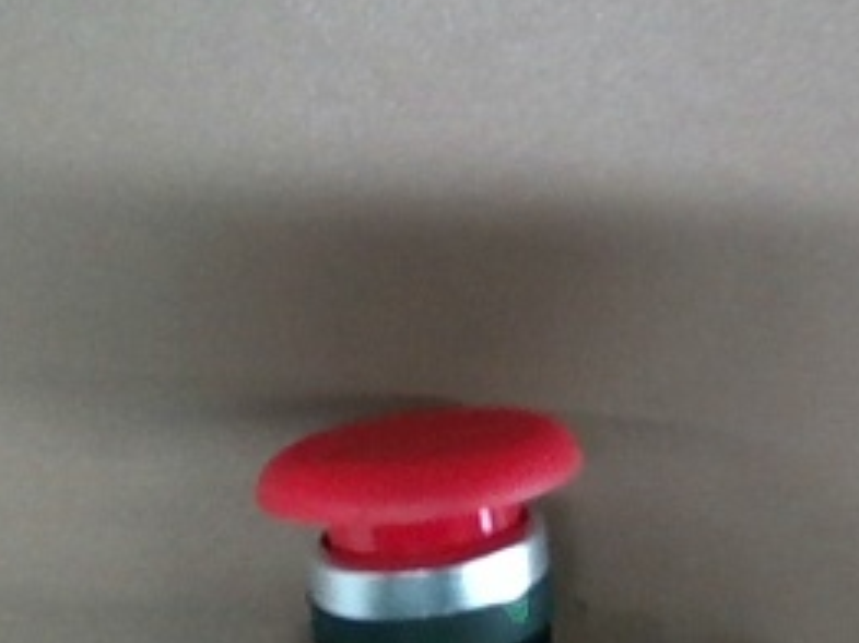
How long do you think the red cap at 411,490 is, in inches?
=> 1.6
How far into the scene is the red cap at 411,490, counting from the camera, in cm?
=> 15.3
